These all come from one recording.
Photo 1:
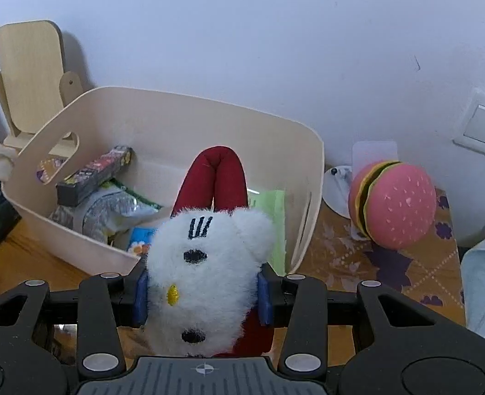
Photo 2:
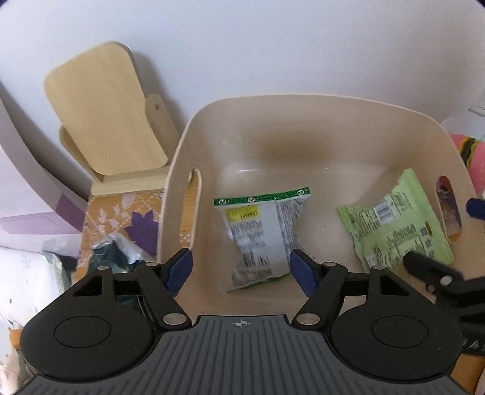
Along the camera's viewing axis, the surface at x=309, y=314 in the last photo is 55 mm out.
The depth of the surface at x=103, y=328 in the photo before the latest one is 63 mm.
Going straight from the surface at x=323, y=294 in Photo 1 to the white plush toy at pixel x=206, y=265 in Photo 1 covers 46 mm.
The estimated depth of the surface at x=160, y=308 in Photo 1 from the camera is 102 mm.
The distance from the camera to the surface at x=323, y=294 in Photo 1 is 87 mm.
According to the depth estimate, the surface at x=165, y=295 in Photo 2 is 66 mm from the camera.
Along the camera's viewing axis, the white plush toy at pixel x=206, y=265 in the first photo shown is 107 mm out.
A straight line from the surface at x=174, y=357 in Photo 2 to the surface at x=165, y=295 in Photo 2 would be 32 mm long.
